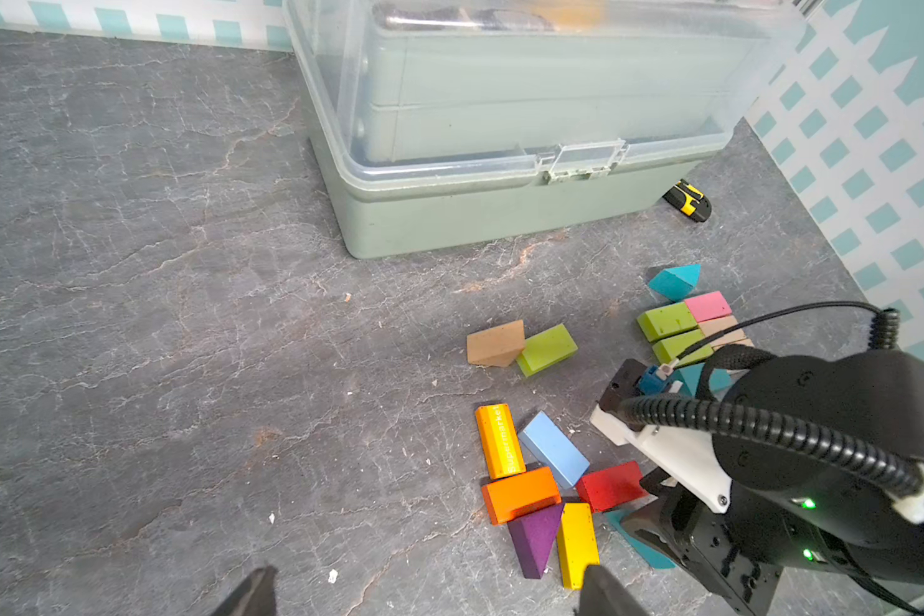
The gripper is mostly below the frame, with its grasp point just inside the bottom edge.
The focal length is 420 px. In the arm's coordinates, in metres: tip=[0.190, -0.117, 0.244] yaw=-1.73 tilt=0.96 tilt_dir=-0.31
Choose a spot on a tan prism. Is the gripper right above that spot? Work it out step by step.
Tan prism: at (496, 343)
Spot straight below the gripper: (358, 594)
Gap right in the image ≈ 0.111 m
Gap up in the image ≈ 0.193 m
Image right, in the arm's axes = (cos(yaw), sin(yaw)) = (cos(-1.73), sin(-1.73)) = (-0.159, -0.987)
Image up, in the arm's axes = (-sin(yaw), cos(yaw)) = (0.987, -0.159)
Move = gap right × image right + gap up × image up = 0.111 × (-0.159, -0.987) + 0.193 × (0.987, -0.159) = (0.173, -0.140) m
New position = tip + move = (0.190, -0.117) + (0.173, -0.140) = (0.363, -0.257) m
Length of the move = √(0.173² + (-0.140)²) = 0.223 m
Lined up (within 0.02 m)? 0.223 ≥ 0.02, so no
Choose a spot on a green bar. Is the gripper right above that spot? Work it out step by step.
Green bar: at (547, 349)
Spot straight below the gripper: (358, 594)
Gap right in the image ≈ 0.165 m
Gap up in the image ≈ 0.196 m
Image right, in the arm's axes = (cos(yaw), sin(yaw)) = (cos(-1.73), sin(-1.73)) = (-0.159, -0.987)
Image up, in the arm's axes = (-sin(yaw), cos(yaw)) = (0.987, -0.159)
Move = gap right × image right + gap up × image up = 0.165 × (-0.159, -0.987) + 0.196 × (0.987, -0.159) = (0.167, -0.194) m
New position = tip + move = (0.190, -0.117) + (0.167, -0.194) = (0.357, -0.311) m
Length of the move = √(0.167² + (-0.194)²) = 0.256 m
Lined up (within 0.02 m)? 0.256 ≥ 0.02, so no
